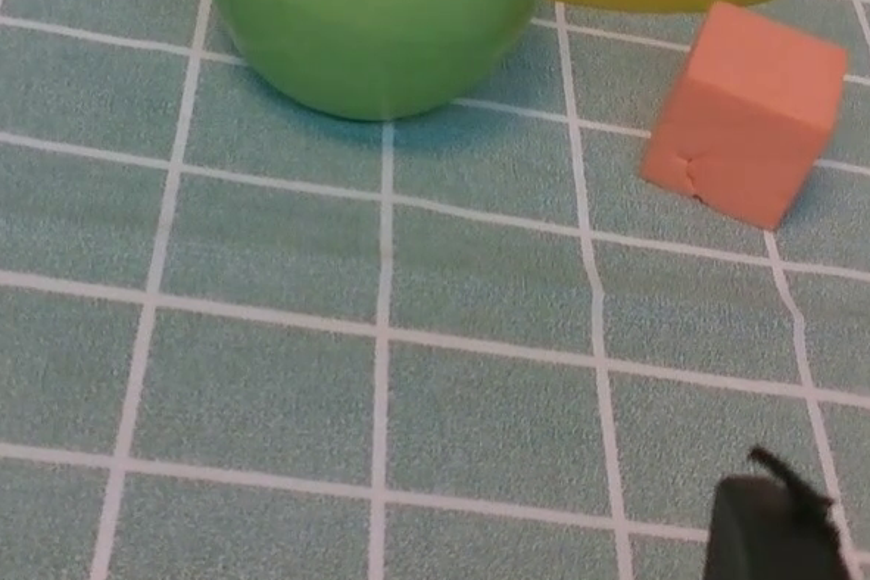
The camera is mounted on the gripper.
<question>I'd like to know the width of the orange cube. Tell me briefly.</question>
<answer>About 0.037 meters across.</answer>
<question>Depth of the orange cube from the viewer? Tell me briefly.</question>
<answer>Close to 0.309 meters.</answer>
